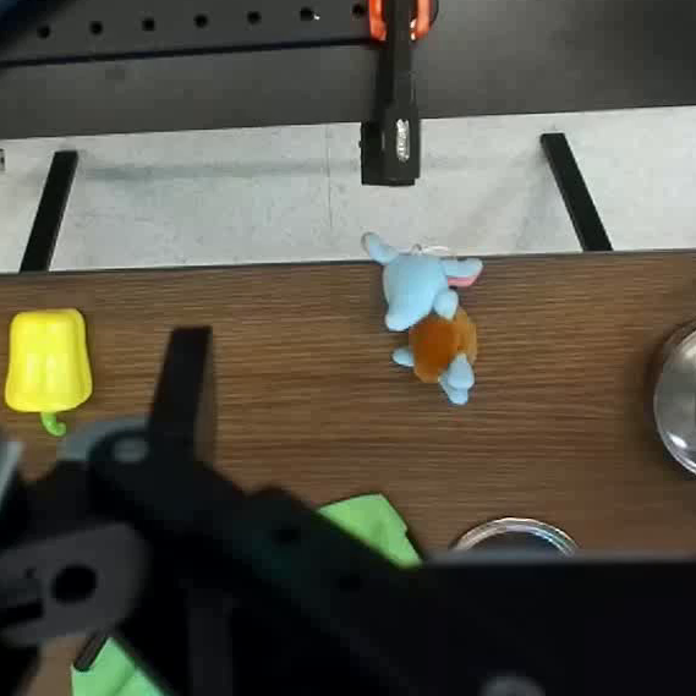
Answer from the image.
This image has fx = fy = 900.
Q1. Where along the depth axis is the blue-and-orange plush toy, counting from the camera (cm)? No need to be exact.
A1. About 52 cm.

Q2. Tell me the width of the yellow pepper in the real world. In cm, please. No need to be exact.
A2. About 5 cm.

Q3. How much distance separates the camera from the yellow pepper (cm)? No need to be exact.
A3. About 52 cm.

